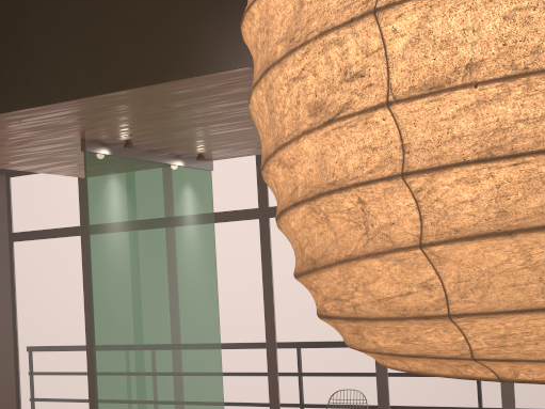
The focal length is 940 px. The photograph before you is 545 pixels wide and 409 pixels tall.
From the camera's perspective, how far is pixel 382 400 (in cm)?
788

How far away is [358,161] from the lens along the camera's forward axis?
1.18 feet

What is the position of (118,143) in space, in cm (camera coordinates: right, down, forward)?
(-85, -34, 517)

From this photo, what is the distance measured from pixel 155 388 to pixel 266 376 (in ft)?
10.4

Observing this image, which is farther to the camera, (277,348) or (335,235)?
(277,348)

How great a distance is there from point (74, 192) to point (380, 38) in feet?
30.7

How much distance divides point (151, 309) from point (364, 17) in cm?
511

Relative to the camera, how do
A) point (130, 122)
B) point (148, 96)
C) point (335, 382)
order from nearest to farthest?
point (148, 96), point (130, 122), point (335, 382)

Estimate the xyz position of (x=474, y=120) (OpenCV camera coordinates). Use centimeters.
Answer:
(7, -3, 32)

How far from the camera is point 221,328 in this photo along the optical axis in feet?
28.3

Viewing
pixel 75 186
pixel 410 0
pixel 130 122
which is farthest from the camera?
pixel 75 186

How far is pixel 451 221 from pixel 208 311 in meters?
5.63

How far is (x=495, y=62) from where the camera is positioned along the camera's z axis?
31cm

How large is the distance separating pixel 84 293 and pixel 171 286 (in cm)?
403

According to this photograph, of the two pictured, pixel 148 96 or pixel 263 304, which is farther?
pixel 263 304

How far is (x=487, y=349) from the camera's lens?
13.7 inches

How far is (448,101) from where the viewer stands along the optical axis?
32cm

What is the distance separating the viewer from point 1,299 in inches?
389

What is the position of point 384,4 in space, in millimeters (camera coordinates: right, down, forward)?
(38, -69, 335)

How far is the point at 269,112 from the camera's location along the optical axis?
423 millimetres

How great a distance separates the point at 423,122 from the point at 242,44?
3304mm

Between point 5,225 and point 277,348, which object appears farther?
point 5,225

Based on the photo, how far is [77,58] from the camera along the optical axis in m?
3.94
